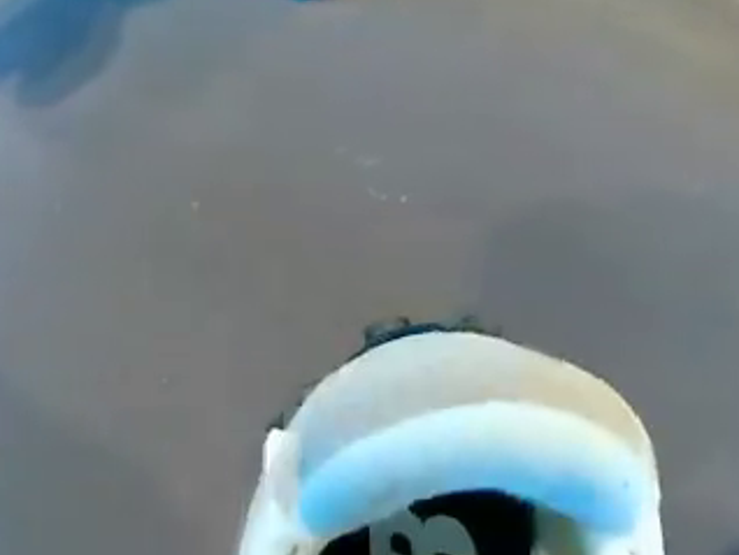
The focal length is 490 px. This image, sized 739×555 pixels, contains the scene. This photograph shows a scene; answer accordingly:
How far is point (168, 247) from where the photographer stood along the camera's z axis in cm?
18.4

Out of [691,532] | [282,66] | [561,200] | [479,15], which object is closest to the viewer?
[691,532]

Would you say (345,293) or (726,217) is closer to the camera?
(345,293)

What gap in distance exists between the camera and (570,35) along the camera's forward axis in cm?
24.4

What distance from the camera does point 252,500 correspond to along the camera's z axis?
0.15m

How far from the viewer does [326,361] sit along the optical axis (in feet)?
0.54

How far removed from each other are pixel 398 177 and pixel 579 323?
3.60 inches

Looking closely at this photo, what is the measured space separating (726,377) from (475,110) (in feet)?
0.53

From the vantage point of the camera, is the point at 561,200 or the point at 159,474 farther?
the point at 561,200

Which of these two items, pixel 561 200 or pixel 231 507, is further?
pixel 561 200

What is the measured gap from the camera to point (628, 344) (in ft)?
0.56

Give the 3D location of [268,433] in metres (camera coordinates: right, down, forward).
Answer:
(-0.035, 0.050, 0.155)

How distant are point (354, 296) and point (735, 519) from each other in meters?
0.18

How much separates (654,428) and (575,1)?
0.26 meters

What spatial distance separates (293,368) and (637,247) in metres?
0.15

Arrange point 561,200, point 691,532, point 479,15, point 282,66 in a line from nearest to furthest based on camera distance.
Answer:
point 691,532 → point 561,200 → point 282,66 → point 479,15

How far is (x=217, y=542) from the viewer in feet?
0.46

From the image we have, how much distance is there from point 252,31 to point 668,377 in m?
0.26

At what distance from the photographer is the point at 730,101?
0.24m

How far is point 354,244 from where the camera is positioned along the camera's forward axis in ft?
0.60

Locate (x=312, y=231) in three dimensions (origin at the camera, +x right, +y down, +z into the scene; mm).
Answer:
(-22, -18, 186)

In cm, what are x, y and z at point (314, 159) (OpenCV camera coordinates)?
(-2.3, -5.0, 19.9)

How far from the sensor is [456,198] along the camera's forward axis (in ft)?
0.63
